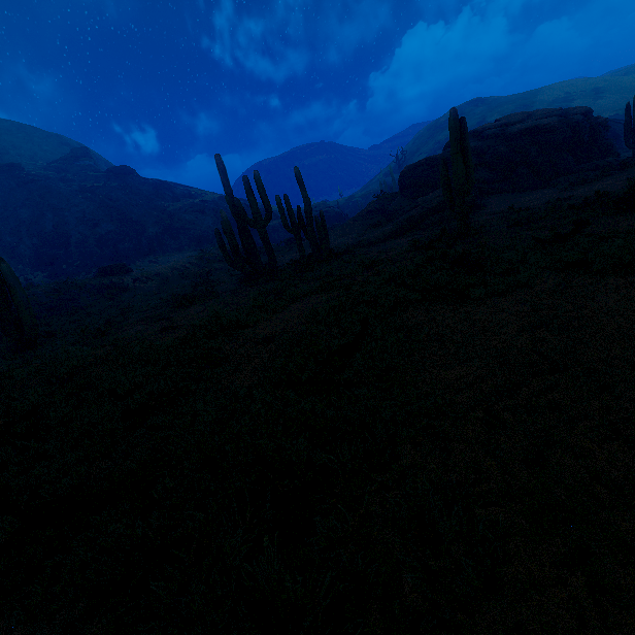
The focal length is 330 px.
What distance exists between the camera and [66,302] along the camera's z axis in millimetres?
19730

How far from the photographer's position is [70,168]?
175 feet

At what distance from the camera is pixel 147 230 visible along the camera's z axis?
135 ft

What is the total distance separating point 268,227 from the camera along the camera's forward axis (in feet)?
149

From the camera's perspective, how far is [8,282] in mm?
10873

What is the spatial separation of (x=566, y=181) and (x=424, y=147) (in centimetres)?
6856

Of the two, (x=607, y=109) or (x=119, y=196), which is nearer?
(x=119, y=196)

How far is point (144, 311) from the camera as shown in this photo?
15345 millimetres

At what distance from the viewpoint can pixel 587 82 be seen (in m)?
64.5

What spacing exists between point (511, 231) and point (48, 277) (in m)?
39.6

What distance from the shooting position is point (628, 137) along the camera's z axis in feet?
67.0

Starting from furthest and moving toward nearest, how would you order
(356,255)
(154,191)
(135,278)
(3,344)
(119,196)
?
1. (154,191)
2. (119,196)
3. (135,278)
4. (3,344)
5. (356,255)

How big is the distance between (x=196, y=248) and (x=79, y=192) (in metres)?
20.3

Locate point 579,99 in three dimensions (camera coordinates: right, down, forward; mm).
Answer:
(47139, -39133, 59633)

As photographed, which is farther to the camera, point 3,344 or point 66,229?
point 66,229

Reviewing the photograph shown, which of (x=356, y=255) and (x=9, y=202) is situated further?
(x=9, y=202)

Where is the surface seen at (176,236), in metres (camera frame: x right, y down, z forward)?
(-17.79, -10.24, 41.63)

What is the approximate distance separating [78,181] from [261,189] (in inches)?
1978

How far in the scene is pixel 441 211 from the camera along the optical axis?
16.1m

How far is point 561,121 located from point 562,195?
9.19 m

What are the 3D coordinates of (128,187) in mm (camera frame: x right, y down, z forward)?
(-28044, -19353, 48730)

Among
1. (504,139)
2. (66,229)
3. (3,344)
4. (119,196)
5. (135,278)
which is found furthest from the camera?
(119,196)

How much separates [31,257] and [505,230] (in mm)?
44556
